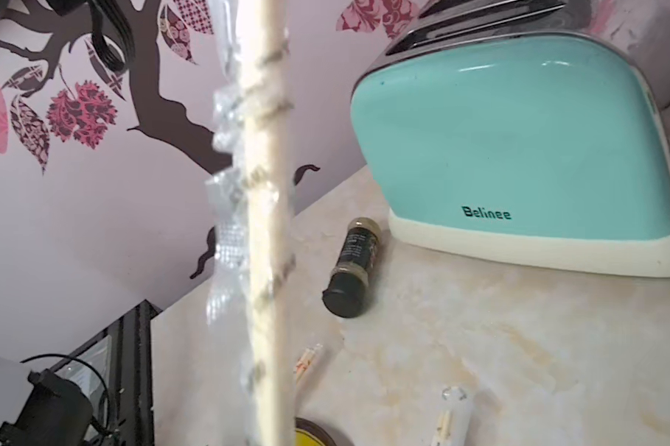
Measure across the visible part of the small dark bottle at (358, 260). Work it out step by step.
True size ≈ 11.1 cm
Edges: (338, 315), (373, 220)
Apparent size = √((373 - 338)² + (315 - 220)²) = 101 px
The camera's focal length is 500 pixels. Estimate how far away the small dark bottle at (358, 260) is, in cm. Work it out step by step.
Depth = focal length × true size / apparent size = 500 × 11.1 / 101 = 55.0 cm
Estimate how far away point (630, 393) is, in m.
0.327
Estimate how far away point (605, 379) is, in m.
0.342
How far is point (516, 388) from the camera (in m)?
0.369
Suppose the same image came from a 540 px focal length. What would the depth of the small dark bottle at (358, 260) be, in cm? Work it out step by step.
Depth = focal length × true size / apparent size = 540 × 11.1 / 101 = 59.3 cm
